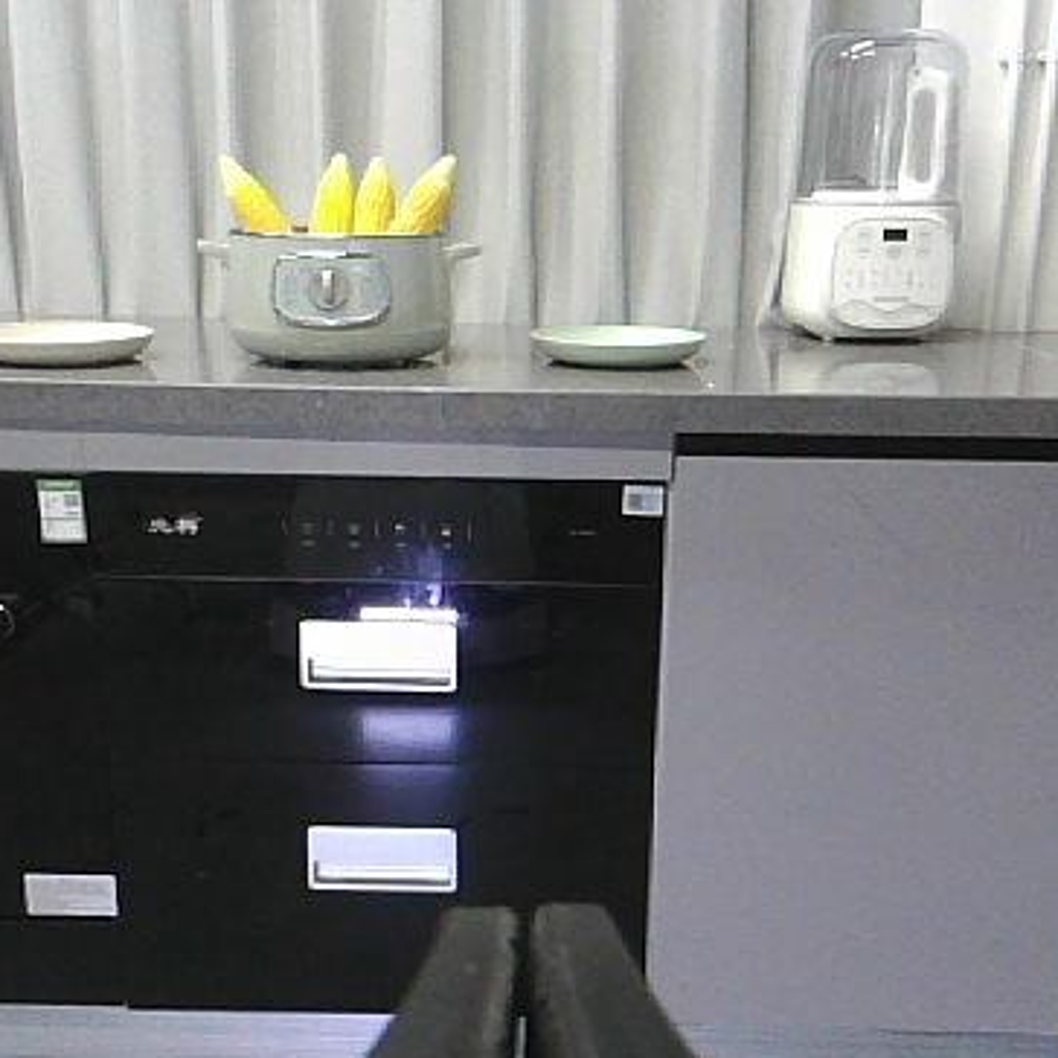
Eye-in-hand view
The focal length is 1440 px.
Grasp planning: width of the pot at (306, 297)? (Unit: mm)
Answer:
approximately 124 mm
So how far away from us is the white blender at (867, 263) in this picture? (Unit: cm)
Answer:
approximately 175.4 cm
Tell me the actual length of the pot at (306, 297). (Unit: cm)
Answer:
approximately 23.6 cm
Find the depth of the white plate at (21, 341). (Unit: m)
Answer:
approximately 1.487 m
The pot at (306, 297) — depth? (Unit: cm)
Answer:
approximately 146.3 cm
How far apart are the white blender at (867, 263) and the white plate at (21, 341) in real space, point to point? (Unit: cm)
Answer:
approximately 97.9 cm
